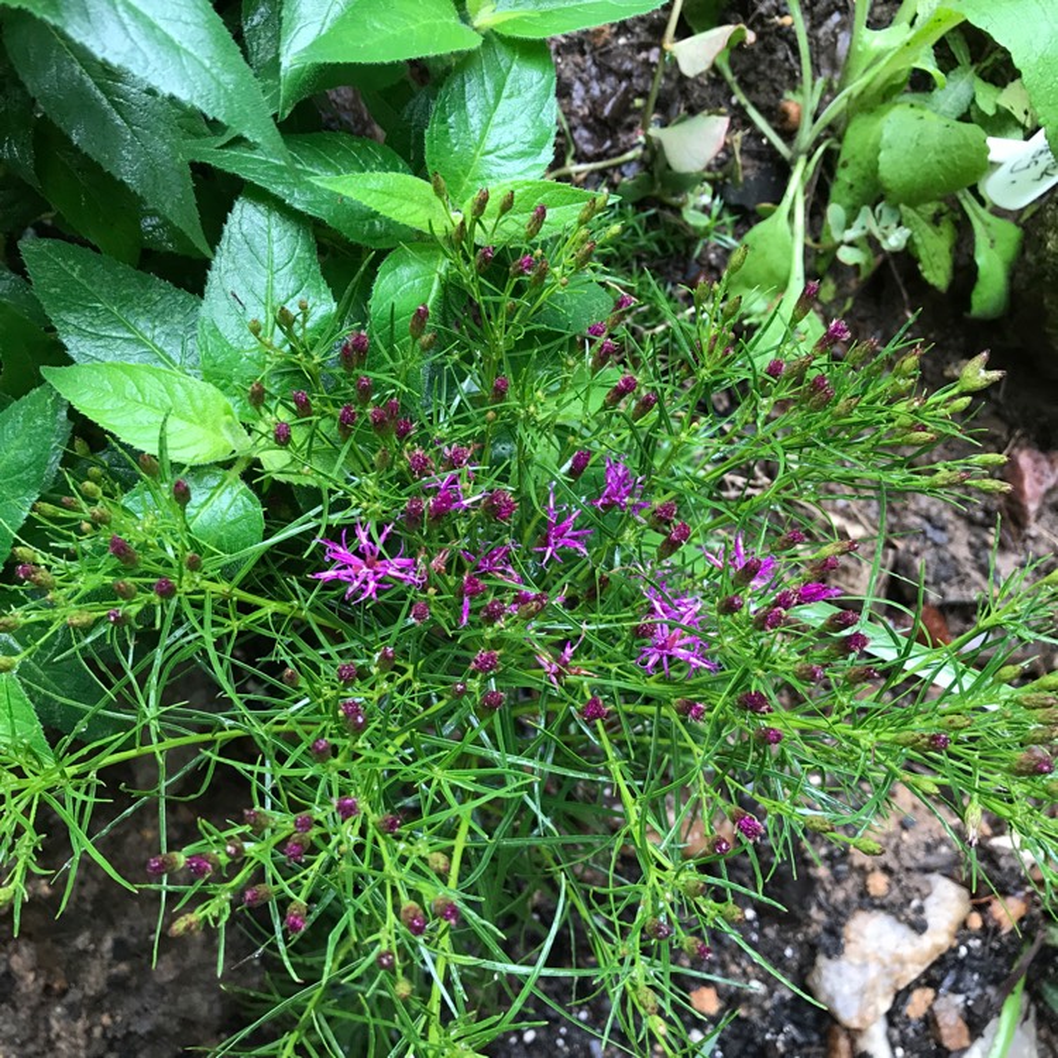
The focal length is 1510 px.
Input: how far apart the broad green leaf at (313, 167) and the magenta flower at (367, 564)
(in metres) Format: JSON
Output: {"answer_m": 0.122}
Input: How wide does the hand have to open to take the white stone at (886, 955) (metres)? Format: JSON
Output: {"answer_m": 0.033}
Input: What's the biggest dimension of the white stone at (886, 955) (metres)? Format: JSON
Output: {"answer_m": 0.067}
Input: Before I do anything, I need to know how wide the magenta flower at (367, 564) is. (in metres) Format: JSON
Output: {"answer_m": 0.026}
